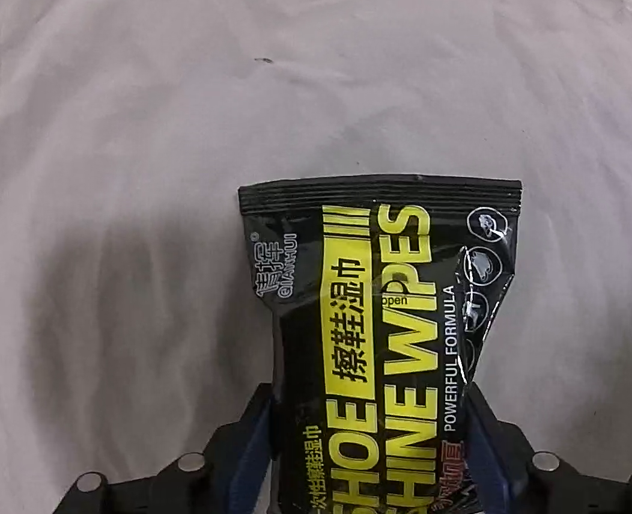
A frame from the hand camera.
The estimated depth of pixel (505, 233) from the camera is 0.095 m.
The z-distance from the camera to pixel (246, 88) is 0.135 m.
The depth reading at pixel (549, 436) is 0.117 m.
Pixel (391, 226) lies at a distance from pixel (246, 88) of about 0.085 m.
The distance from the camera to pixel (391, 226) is 0.099 m.
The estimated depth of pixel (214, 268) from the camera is 0.136 m.
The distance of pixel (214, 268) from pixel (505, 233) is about 0.101 m.
